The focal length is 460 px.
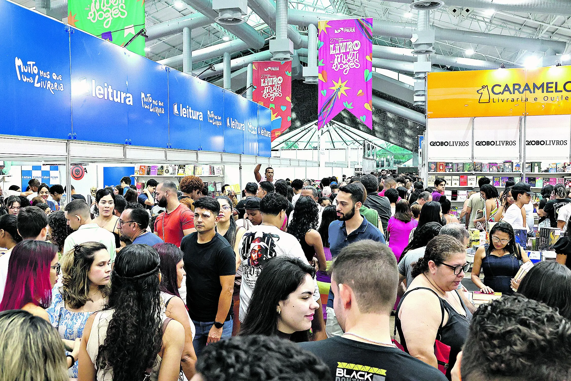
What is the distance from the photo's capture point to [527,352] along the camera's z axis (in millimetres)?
1079

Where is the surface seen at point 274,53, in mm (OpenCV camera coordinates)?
(-282, -3659, 12406)

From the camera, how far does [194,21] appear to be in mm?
14812

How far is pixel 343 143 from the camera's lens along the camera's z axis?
28031mm

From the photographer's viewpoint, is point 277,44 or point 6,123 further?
point 277,44

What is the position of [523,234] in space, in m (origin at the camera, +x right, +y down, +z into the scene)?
(2.73, 0.50, 5.30)

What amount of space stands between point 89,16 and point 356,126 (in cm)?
2550

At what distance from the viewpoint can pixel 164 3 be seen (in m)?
15.1

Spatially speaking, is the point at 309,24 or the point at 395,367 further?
the point at 309,24

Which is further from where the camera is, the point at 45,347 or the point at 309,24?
the point at 309,24

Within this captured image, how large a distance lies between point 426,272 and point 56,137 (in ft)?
11.9

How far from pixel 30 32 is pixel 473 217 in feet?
23.0

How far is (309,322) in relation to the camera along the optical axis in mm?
1979

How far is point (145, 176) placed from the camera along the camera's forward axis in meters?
10.6

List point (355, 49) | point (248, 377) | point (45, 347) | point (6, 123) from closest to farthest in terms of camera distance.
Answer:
1. point (248, 377)
2. point (45, 347)
3. point (6, 123)
4. point (355, 49)

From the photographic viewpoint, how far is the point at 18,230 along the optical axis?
10.8 ft

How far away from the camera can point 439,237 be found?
250 cm

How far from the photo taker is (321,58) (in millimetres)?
10109

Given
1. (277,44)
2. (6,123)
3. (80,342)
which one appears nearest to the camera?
(80,342)

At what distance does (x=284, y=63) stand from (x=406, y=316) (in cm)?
1352

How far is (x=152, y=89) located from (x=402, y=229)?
358 centimetres

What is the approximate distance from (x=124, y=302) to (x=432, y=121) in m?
9.57

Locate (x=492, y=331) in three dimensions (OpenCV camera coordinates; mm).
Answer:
(509, 346, 1135)
